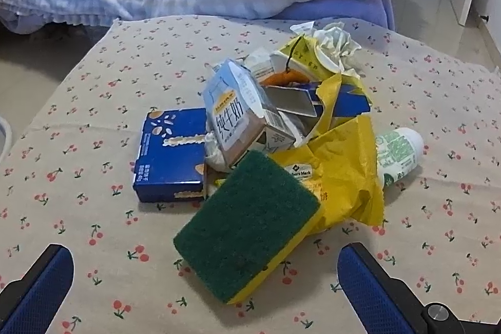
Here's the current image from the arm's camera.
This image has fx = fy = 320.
Input: Which side of the image would the milk carton near <238, 113> move toward on its way to the white bottle, the left or the right? Answer in JSON.
Output: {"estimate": "right"}
Input: Going by the photo, to move the milk carton near <238, 113> to where the yellow bag near <339, 175> is, would you go right or left? Answer in JSON.
Output: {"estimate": "right"}
Input: Toward which side of the frame must the yellow bag near <339, 175> be moved to get to the blue box near <172, 156>? Say left or right. Answer in JSON.
Output: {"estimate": "left"}
